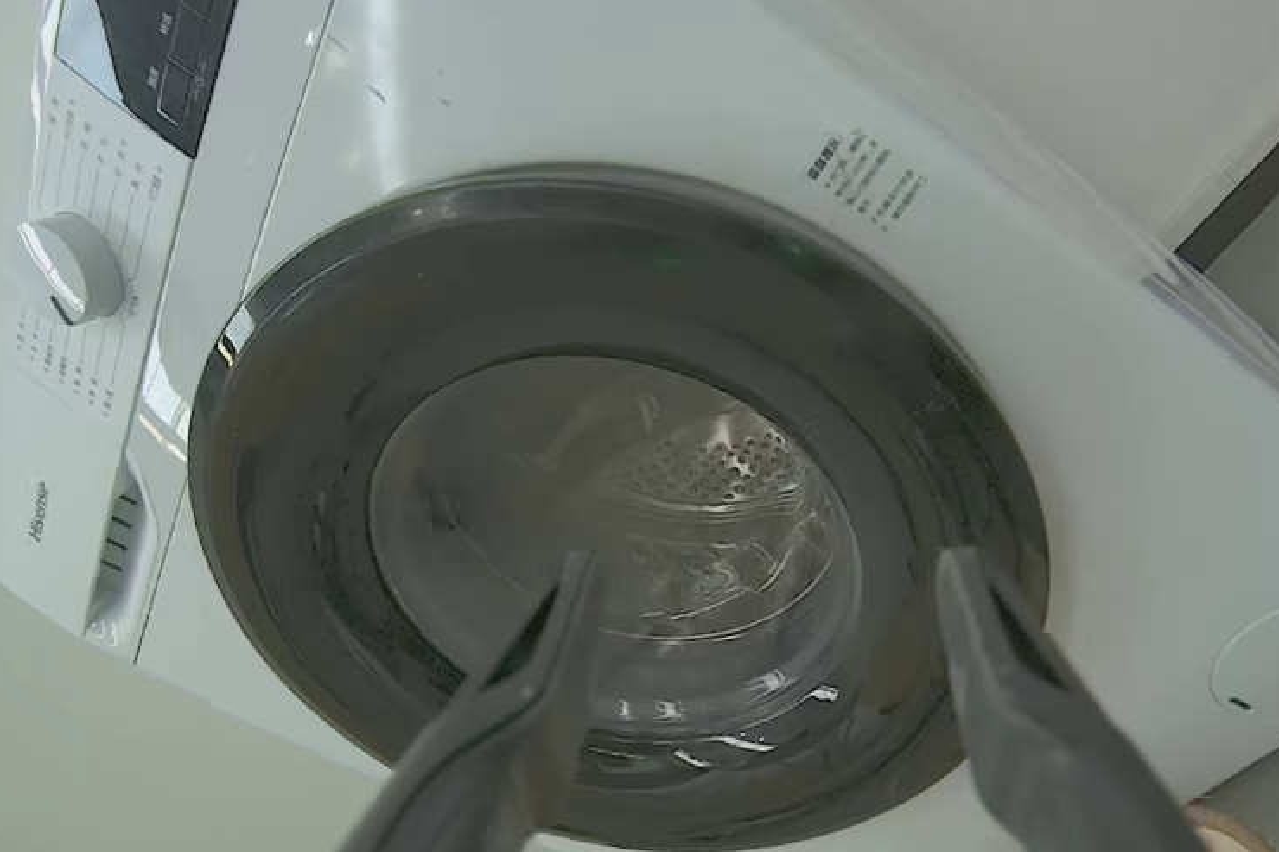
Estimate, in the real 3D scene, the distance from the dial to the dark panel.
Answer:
Just about 14.2 cm.
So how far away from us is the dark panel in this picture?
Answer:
About 36.8 cm from the camera.
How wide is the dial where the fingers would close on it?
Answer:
4.7 cm or so.
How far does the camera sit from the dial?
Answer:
It's about 42.7 cm away.
